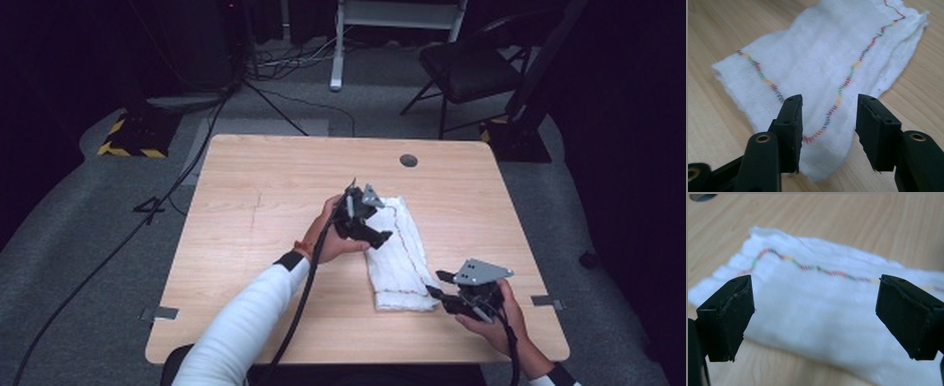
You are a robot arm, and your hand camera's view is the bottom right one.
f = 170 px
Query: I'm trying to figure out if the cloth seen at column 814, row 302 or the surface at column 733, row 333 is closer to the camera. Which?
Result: the surface at column 733, row 333
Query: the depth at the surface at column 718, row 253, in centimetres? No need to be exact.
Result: 21 centimetres
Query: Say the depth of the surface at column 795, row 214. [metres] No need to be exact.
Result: 0.25 metres
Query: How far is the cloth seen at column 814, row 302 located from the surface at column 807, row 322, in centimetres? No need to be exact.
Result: 2 centimetres
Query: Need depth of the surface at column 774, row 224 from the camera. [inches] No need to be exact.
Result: 9 inches
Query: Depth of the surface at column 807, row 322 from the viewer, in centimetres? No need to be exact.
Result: 17 centimetres
